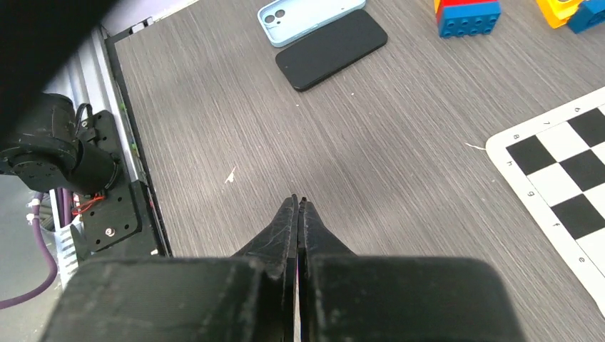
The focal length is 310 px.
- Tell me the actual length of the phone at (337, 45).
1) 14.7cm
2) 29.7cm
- 1
